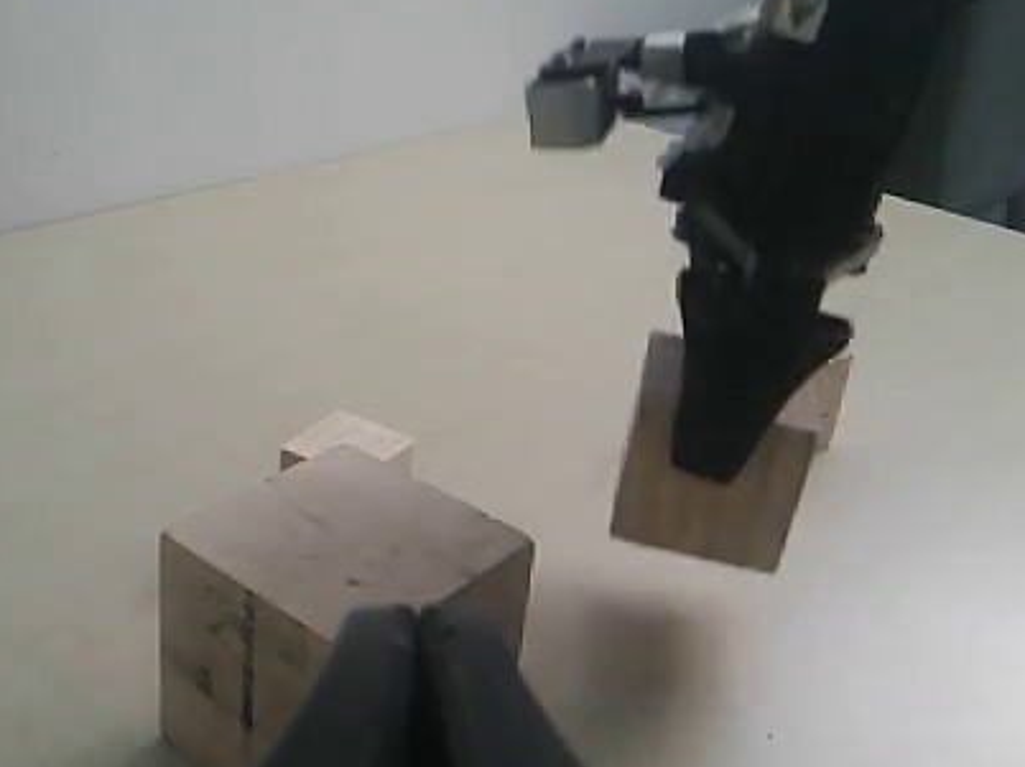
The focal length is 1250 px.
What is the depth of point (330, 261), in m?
0.77
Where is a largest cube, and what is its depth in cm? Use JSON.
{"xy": [263, 572], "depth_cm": 35.4}
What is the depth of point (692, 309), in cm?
40.7
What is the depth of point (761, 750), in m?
0.42
